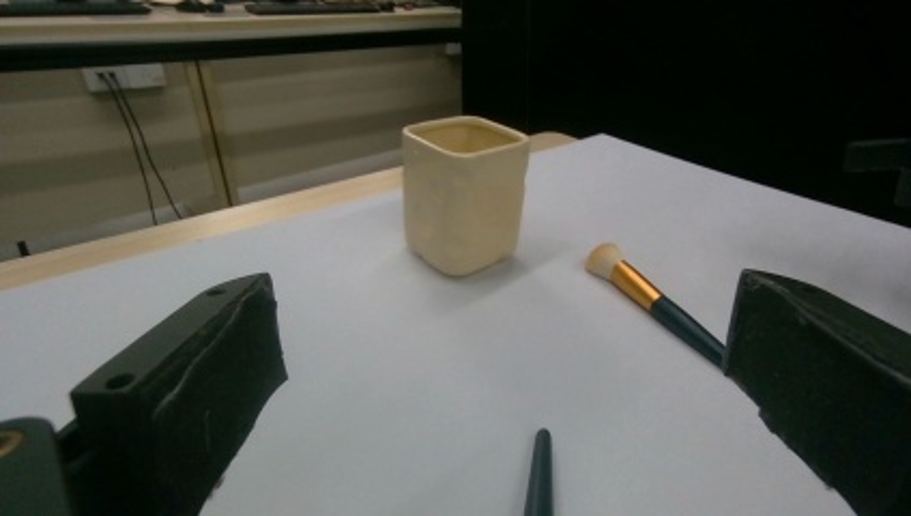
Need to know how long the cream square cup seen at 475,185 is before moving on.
5.4 inches

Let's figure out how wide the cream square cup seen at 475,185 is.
3.7 inches

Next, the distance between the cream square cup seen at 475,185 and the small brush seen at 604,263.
5.2 inches

